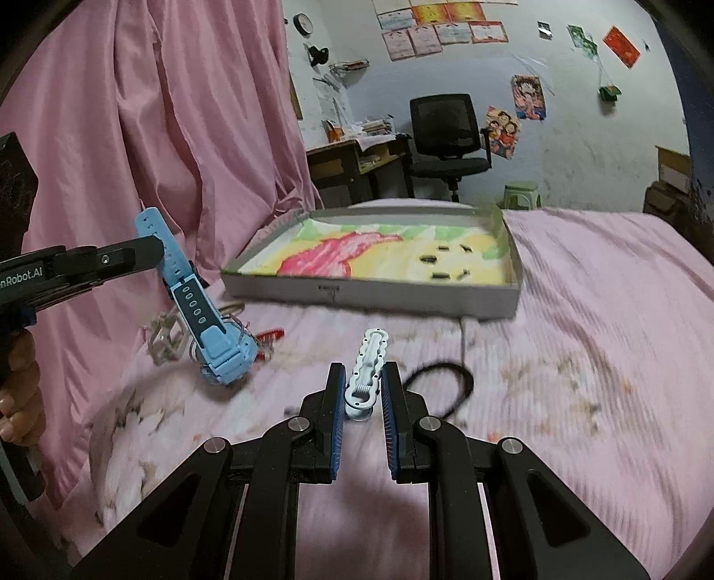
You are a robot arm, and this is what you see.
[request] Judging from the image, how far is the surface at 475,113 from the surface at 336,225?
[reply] Roughly 71.9 inches
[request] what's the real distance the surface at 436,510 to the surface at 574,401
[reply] Roughly 6.1 inches
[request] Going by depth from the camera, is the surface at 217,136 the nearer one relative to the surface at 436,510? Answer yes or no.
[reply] No
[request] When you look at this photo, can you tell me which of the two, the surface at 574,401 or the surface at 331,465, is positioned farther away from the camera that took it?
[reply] The surface at 574,401
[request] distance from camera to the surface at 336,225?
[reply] Roughly 19.3 inches
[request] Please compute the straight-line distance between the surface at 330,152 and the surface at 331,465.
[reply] Roughly 43.9 inches
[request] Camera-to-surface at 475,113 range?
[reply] Roughly 59.8 inches
